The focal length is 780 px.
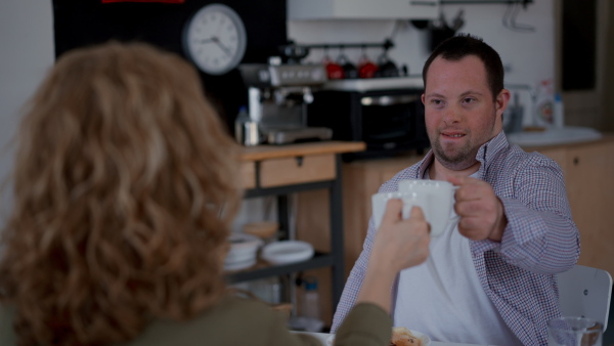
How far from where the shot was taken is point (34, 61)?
3400 mm

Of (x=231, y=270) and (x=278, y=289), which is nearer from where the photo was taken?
(x=231, y=270)

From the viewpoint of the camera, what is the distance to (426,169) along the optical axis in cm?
205

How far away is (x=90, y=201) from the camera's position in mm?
866

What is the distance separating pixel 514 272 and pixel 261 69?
7.33 feet

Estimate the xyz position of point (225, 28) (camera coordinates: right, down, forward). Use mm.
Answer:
(-406, -722, 3885)

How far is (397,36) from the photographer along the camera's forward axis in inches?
180

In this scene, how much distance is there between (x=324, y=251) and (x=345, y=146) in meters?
0.62

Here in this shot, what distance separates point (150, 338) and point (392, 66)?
138 inches

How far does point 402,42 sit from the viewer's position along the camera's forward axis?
4598 mm

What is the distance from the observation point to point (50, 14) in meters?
3.42

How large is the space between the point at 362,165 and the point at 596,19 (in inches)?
117

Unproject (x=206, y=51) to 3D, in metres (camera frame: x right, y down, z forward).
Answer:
(-0.50, -0.60, 3.83)

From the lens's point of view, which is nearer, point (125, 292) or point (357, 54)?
point (125, 292)

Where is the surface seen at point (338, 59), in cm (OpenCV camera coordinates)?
(17, -63, 433)

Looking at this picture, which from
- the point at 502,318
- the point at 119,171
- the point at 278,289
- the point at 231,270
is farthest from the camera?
the point at 278,289

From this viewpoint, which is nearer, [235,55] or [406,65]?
[235,55]

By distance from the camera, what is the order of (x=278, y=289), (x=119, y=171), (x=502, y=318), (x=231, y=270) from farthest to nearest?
(x=278, y=289) > (x=231, y=270) > (x=502, y=318) > (x=119, y=171)

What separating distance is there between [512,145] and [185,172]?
1.16 meters

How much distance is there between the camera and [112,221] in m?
0.88

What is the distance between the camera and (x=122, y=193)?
33.8 inches

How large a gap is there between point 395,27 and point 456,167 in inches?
108

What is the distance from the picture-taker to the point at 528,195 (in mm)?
1673
